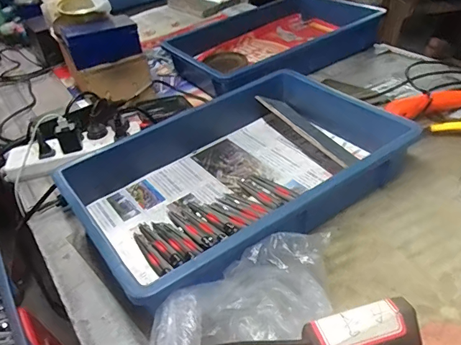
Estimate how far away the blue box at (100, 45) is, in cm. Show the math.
Edge pixels: (63, 43), (137, 26)
Physical size ≈ 15.1 cm
Size in pixels = √((137 - 63)² + (43 - 26)²) = 76 px
Focal length ≈ 420 px
Distance from the camera = focal length × physical size / size in pixels = 420 × 15.1 / 76 = 83.4 cm
